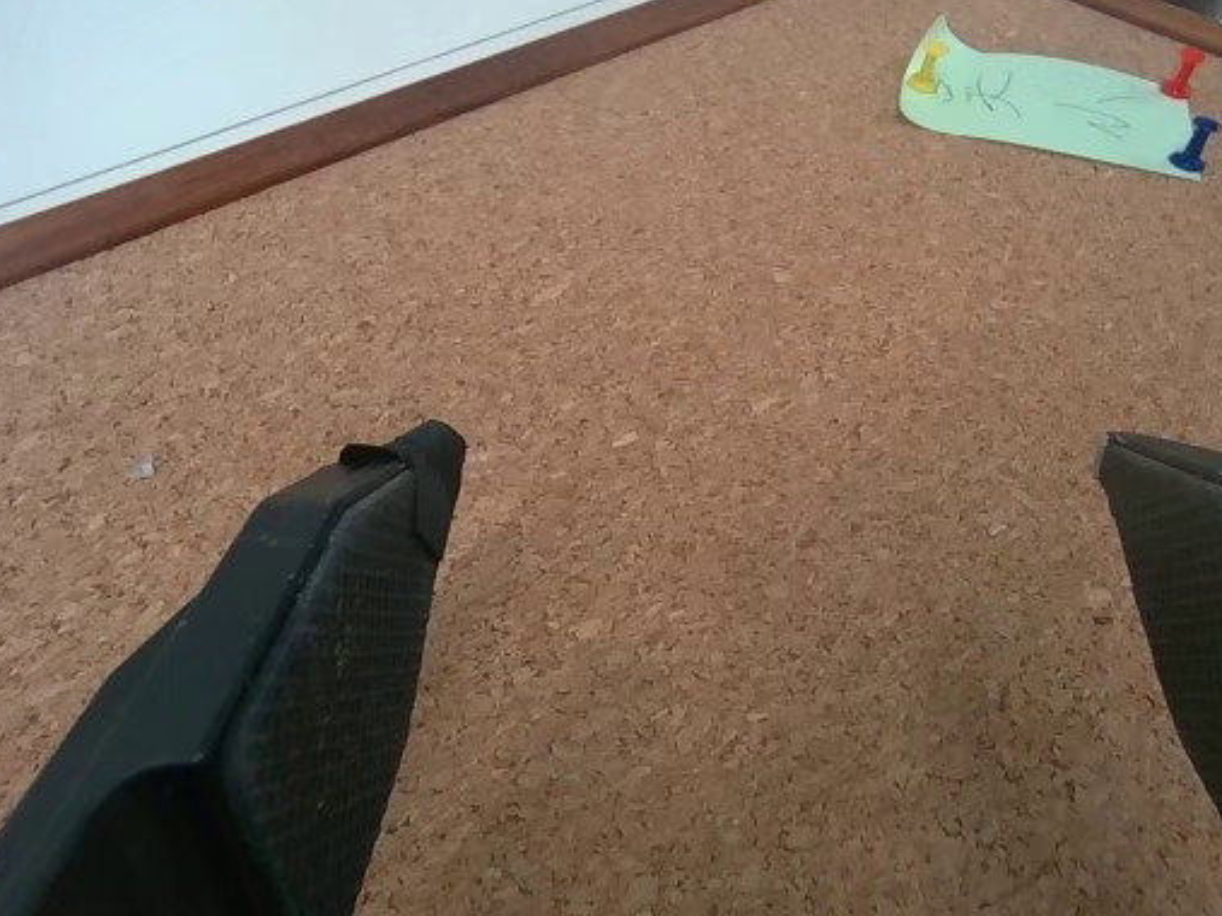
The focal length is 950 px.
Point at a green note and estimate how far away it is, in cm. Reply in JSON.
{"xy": [1052, 104], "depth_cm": 24.5}
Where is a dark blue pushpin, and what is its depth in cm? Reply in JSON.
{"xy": [1187, 160], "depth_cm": 22.7}
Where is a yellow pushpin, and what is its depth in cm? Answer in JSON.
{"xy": [924, 80], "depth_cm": 24.9}
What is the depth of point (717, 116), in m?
0.23
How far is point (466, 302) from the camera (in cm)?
18.1
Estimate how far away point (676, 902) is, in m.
0.11
